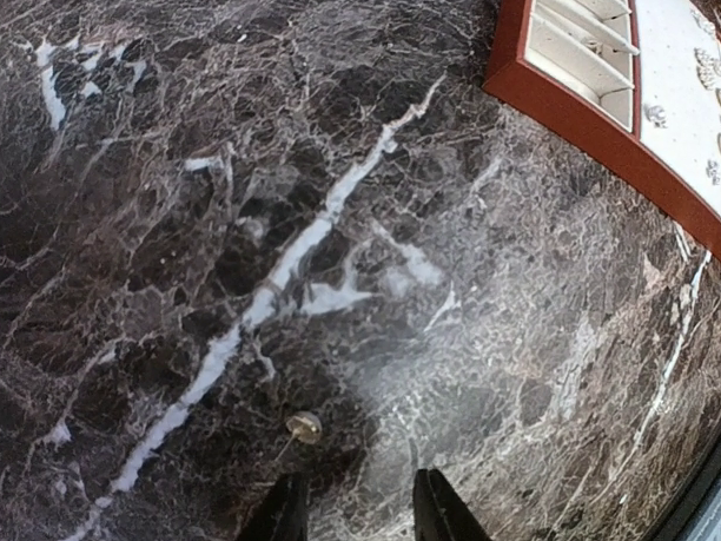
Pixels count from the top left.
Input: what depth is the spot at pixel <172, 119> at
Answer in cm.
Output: That's 10.8 cm.
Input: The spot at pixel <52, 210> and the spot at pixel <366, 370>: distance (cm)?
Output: I get 10.9 cm.
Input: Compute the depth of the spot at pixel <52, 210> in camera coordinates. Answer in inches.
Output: It's 3.8 in away.
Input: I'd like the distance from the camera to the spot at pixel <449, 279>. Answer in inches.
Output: The spot at pixel <449, 279> sits about 4.9 in away.
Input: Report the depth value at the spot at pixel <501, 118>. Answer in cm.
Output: Maybe 13.5 cm.
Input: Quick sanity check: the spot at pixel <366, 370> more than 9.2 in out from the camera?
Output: nope
